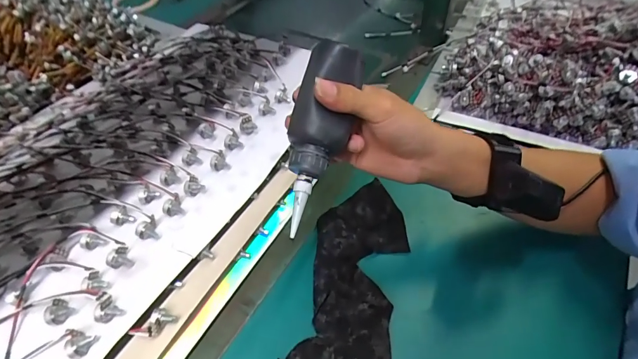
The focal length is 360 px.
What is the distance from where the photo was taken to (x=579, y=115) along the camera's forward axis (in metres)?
0.441

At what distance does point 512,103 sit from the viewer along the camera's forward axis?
46.6 centimetres

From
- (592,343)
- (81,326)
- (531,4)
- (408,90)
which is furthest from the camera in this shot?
(531,4)

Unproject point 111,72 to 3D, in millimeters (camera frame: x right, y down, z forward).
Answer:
(-325, -168, 568)

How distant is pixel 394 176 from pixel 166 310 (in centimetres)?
23.4

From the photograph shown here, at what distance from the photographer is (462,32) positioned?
61.0 cm

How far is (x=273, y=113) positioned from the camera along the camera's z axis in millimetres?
447

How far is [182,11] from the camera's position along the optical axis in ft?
2.760

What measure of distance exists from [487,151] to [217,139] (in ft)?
0.971

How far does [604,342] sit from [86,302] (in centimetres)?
46.6

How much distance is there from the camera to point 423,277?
38.6 cm

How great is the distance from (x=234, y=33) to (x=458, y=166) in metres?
0.434

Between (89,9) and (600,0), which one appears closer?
(89,9)

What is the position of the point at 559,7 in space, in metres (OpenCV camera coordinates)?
(0.425, -0.304, 0.641)

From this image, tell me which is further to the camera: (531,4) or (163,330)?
(531,4)

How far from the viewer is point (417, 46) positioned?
23.72 inches

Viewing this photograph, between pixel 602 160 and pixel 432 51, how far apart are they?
0.327 m

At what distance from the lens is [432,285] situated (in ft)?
1.257

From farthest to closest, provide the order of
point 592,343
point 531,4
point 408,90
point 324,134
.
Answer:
point 531,4, point 408,90, point 592,343, point 324,134

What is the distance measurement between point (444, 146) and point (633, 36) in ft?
1.145

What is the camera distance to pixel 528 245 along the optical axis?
1.289ft

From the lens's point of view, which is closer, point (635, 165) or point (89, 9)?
point (635, 165)

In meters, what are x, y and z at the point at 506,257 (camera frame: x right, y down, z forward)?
(0.203, 0.084, 0.391)
